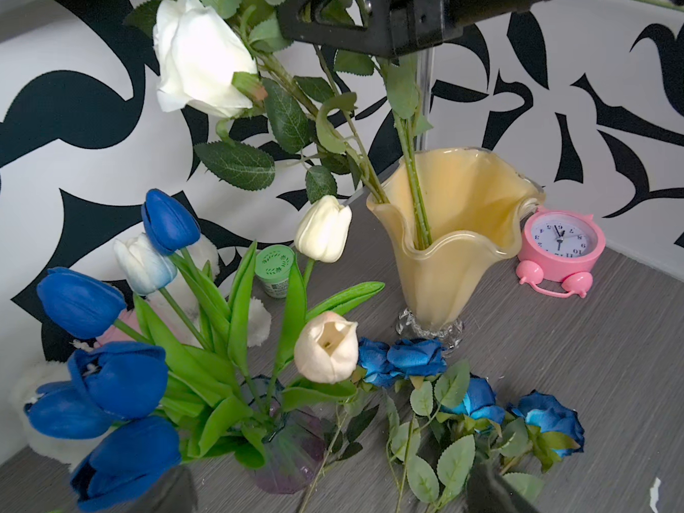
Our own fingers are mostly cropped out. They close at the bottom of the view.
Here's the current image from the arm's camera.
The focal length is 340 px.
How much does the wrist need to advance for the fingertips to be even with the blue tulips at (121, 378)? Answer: About 0.057 metres
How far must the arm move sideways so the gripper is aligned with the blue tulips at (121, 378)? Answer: 0.089 metres to the left
